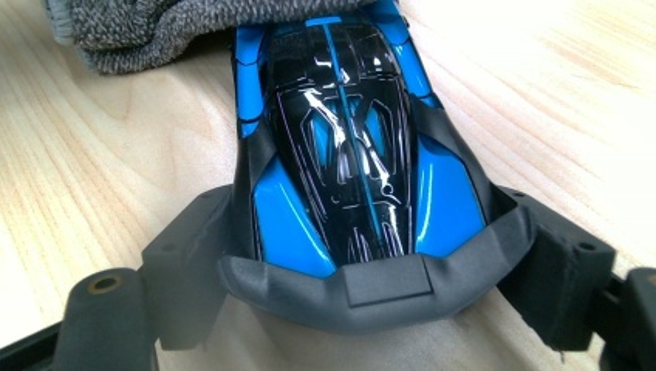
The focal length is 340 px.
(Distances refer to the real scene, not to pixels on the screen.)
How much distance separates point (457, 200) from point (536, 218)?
0.017 meters

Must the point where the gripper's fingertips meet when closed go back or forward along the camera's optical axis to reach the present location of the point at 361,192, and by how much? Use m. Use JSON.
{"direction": "back", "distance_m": 0.040}

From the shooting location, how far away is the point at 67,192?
116 millimetres

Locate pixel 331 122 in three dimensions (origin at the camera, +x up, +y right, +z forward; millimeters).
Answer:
(14, 1, 78)

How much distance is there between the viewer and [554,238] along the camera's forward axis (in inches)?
2.54

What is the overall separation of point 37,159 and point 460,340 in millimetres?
156

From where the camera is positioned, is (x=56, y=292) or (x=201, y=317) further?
(x=56, y=292)

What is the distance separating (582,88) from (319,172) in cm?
12.9

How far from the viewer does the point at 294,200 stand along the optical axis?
0.073m

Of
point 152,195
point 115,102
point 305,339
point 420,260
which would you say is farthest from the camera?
point 115,102

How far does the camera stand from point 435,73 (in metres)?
0.143

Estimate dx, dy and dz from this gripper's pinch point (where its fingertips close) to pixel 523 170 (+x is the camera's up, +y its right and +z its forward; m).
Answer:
(0.012, 0.060, 0.005)

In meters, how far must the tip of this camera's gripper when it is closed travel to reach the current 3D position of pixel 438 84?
0.067

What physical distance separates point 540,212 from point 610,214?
57 mm

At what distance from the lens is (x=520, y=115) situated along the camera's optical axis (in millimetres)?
130

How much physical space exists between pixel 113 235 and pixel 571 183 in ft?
0.505

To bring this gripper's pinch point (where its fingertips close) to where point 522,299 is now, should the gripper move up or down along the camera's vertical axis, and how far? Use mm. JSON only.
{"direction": "down", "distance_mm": 18}

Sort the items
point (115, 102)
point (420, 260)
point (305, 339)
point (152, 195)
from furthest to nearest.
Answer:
point (115, 102) > point (152, 195) > point (305, 339) > point (420, 260)

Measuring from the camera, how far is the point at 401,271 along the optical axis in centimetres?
6.1

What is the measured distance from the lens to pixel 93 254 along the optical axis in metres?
0.105

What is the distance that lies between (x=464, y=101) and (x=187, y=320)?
4.86 inches

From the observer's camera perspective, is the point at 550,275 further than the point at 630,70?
No

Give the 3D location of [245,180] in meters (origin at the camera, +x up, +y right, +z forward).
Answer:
(0.001, -0.018, 0.075)

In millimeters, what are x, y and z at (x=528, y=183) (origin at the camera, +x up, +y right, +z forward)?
(1, 69, 115)

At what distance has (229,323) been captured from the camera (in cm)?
9.4

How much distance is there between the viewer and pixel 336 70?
0.082 m
